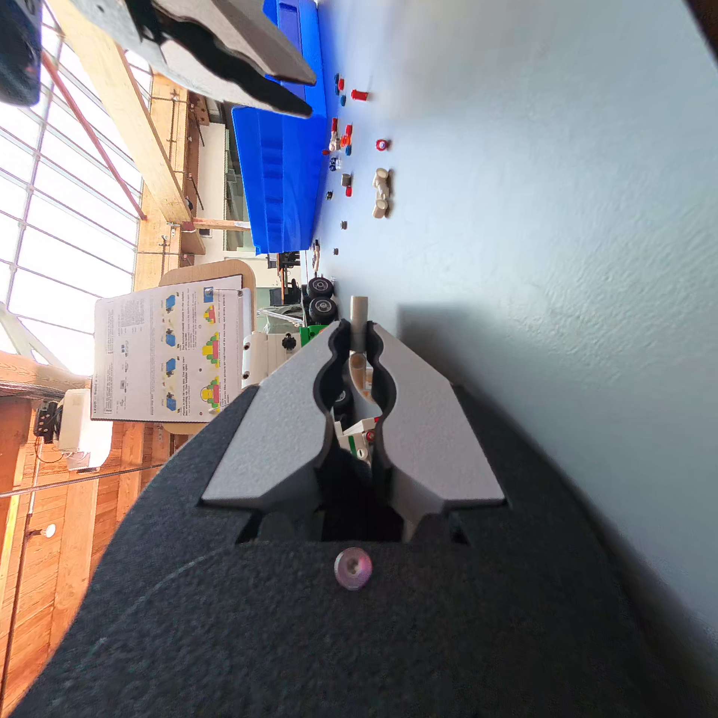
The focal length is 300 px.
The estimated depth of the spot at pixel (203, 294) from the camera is 0.605m.
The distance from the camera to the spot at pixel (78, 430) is 2.728m.
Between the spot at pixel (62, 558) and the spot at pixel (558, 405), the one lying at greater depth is the spot at pixel (62, 558).
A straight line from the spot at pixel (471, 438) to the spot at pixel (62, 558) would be 5.487m long.
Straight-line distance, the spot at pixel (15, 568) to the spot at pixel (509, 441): 4.844m.
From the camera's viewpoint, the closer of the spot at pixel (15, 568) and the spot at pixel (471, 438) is the spot at pixel (471, 438).
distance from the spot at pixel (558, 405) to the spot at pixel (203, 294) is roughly 0.658m
